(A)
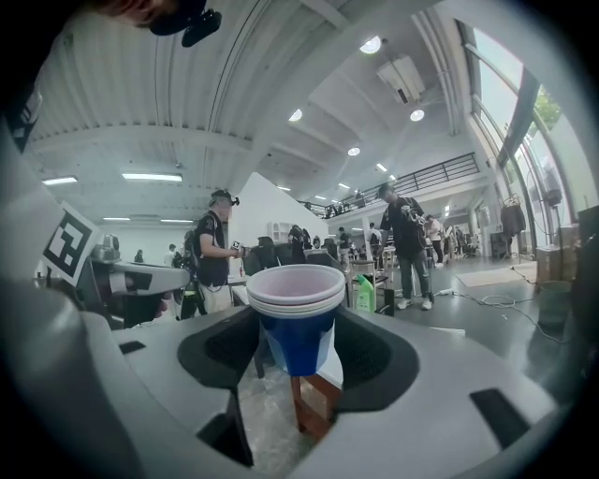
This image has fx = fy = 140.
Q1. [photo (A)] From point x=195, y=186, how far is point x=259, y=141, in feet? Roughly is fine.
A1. around 8 feet

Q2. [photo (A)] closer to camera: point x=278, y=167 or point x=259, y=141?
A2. point x=259, y=141

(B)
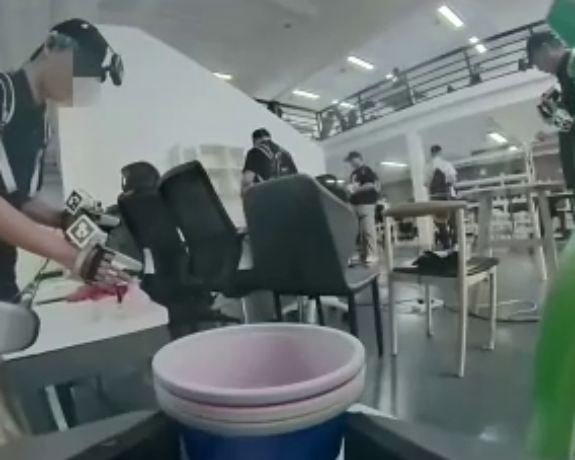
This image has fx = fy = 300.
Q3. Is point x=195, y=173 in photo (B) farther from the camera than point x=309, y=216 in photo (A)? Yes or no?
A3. no

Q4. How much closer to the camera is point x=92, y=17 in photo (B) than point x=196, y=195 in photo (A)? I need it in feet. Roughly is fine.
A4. 5 feet

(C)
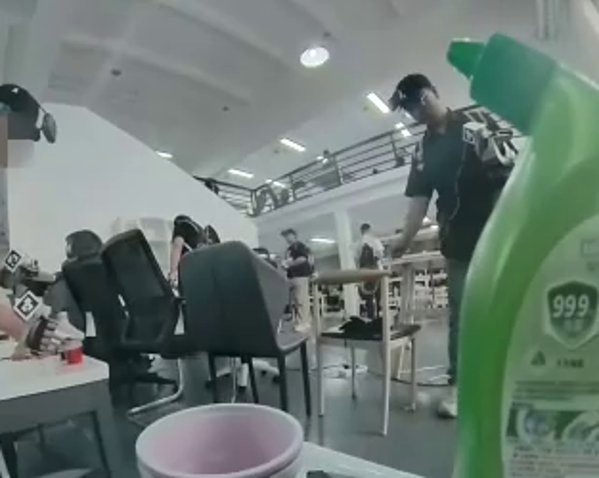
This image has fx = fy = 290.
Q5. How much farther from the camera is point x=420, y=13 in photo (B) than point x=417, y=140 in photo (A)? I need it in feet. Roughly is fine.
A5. 4 feet

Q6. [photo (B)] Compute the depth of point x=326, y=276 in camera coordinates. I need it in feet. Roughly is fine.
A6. around 3 feet

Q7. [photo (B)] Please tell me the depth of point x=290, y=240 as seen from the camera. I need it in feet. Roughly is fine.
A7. around 3 feet

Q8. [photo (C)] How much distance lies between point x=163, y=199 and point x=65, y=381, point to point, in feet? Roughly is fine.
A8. around 13 feet

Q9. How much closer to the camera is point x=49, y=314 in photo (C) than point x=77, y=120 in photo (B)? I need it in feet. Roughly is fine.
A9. 7 feet

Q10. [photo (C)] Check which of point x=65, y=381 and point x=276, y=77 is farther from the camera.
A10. point x=276, y=77

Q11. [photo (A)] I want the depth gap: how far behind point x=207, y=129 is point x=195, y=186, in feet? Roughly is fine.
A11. around 5 feet

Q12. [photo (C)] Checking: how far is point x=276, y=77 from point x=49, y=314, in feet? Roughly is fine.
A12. around 25 feet

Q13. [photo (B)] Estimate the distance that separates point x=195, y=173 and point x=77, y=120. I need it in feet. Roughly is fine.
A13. around 8 feet

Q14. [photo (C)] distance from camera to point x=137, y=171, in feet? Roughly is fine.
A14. around 12 feet

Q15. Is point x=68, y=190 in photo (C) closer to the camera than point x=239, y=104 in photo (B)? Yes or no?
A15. yes

